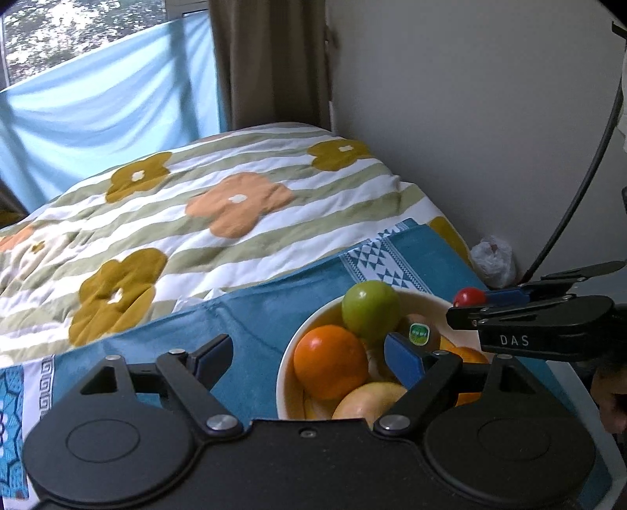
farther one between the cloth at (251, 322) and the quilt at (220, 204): The quilt
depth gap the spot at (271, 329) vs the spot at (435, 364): 19.7 centimeters
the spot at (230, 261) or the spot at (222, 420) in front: The spot at (222, 420)
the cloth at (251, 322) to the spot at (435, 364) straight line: 22.8 centimeters
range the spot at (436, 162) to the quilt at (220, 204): 69.7 centimeters
